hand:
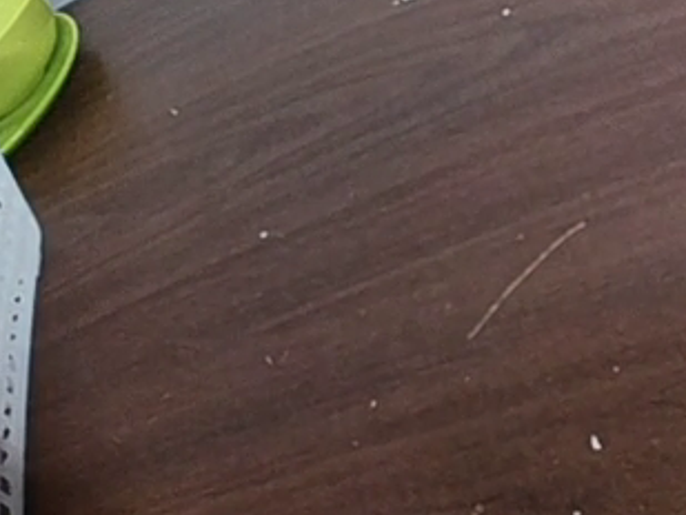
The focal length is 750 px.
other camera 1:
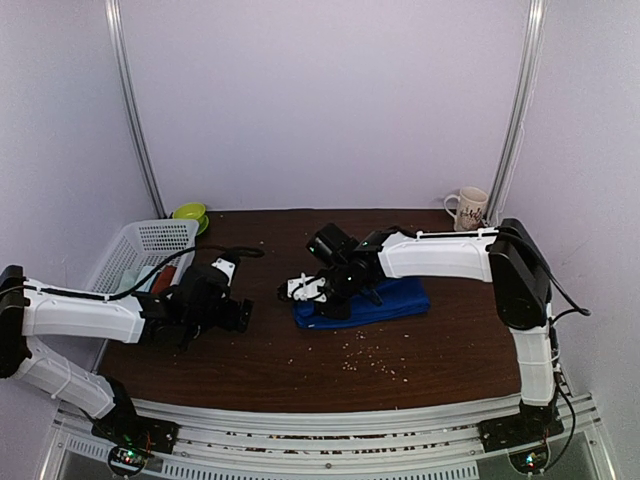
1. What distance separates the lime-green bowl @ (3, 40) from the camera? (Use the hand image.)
Approx. 38.8 cm.
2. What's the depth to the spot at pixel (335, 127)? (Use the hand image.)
Approx. 31.3 cm.
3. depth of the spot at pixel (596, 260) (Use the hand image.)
Approx. 23.2 cm.
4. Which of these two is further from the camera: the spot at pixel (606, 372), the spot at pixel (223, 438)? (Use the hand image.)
The spot at pixel (223, 438).
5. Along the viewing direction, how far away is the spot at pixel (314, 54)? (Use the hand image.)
Approx. 35.0 cm.
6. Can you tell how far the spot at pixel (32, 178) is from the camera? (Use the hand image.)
Approx. 38.9 cm.
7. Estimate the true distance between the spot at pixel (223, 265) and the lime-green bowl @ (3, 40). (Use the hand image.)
Approx. 21.6 cm.
